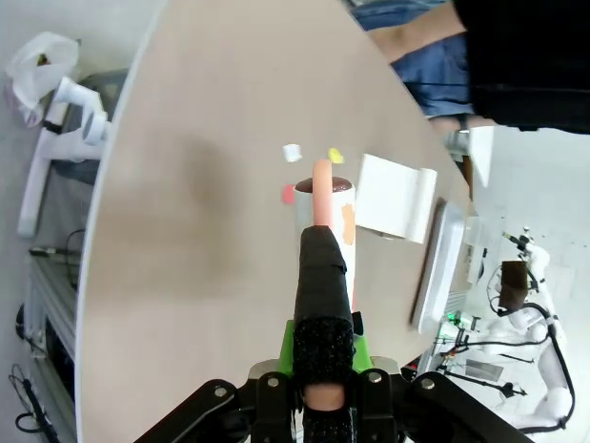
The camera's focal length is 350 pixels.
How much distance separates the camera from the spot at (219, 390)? 91 mm.
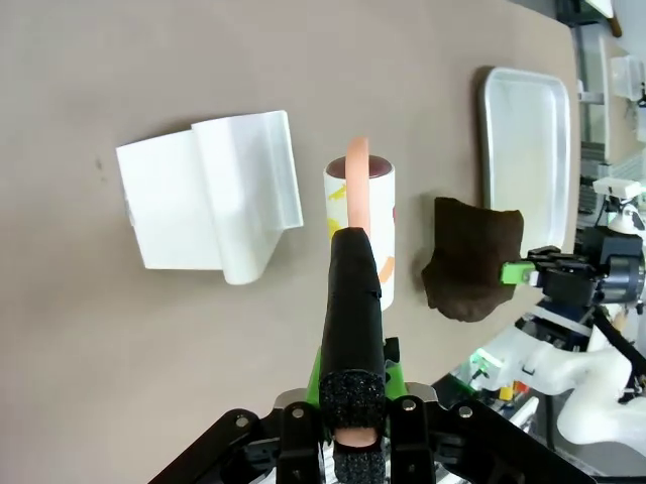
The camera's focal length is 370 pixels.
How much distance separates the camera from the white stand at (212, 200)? 222 mm.
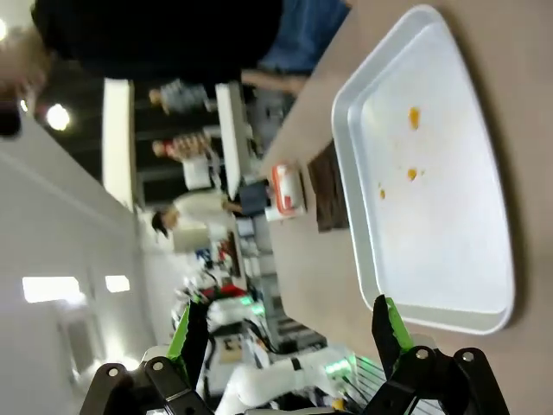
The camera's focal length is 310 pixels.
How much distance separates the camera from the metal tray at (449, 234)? 324 mm.
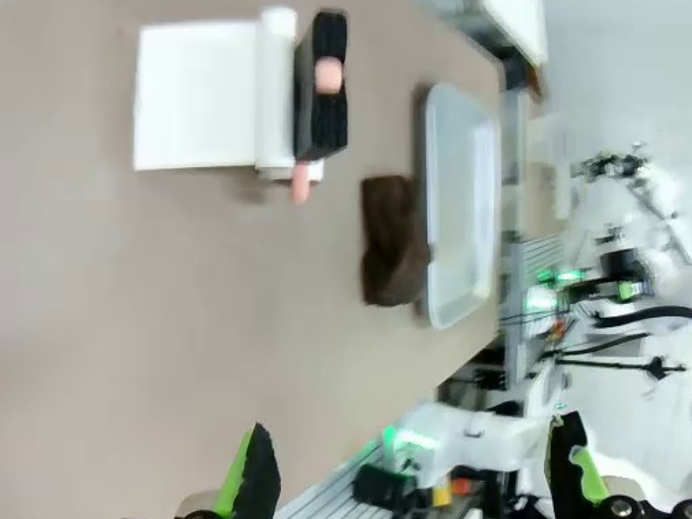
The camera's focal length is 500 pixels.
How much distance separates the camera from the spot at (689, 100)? 2824 mm.
